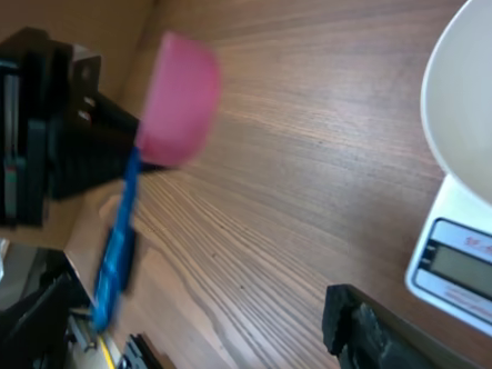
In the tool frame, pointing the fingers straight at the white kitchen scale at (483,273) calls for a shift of 19 cm to the right and 9 cm down.
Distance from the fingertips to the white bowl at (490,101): 25 cm.
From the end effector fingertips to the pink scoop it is 11 cm.
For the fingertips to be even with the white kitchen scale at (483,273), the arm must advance 12 cm.
